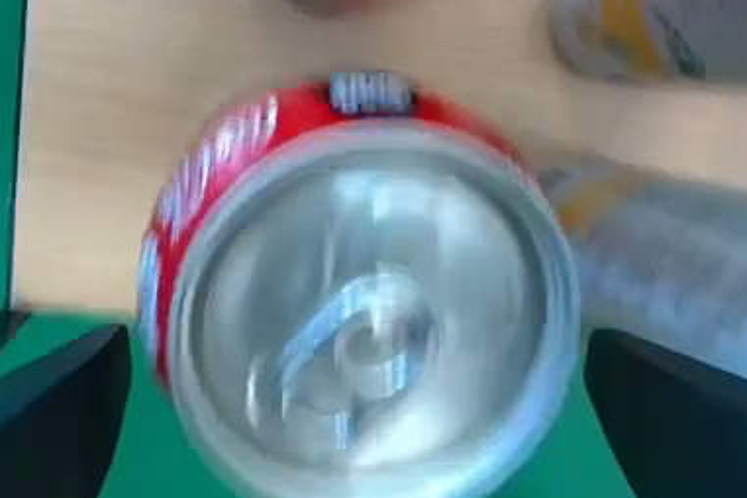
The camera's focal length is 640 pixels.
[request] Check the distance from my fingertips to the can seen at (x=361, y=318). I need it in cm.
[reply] Distance from the claw tips to the can seen at (x=361, y=318) is estimated at 1.1cm.
